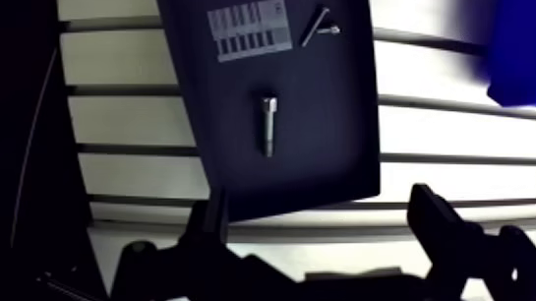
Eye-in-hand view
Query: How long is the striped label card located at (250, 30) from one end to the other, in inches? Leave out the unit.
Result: 2.0
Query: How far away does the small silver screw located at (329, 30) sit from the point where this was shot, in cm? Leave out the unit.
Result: 23.5
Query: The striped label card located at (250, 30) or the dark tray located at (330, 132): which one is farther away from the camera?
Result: dark tray
